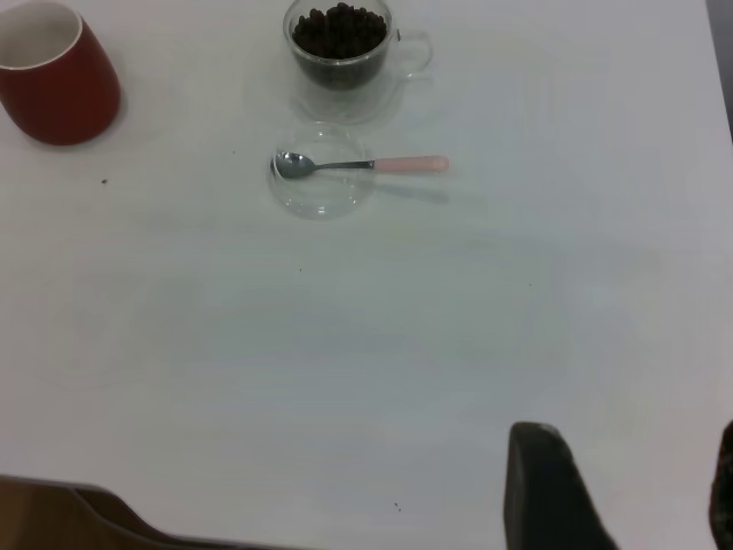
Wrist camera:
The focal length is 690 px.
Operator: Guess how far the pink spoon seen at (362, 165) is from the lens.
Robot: 22.7 inches
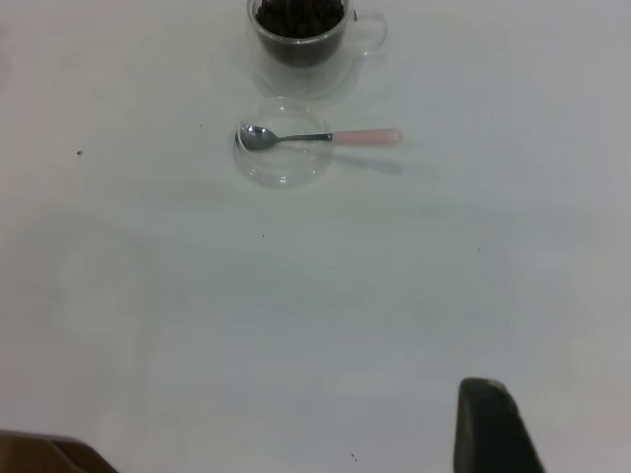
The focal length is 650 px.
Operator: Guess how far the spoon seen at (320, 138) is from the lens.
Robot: 22.7 inches
